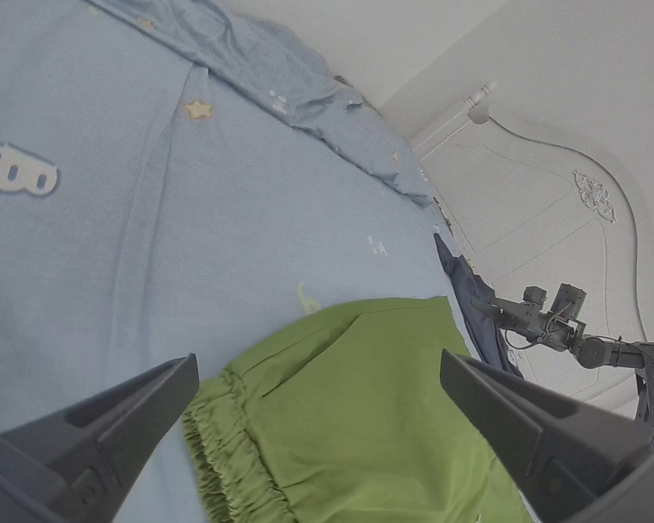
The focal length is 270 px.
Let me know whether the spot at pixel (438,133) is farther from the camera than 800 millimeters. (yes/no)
yes
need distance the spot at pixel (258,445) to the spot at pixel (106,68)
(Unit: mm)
~320 millimeters
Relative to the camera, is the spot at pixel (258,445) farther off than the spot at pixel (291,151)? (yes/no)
no
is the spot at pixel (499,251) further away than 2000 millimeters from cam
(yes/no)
no
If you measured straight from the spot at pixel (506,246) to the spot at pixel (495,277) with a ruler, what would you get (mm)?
~129 millimeters
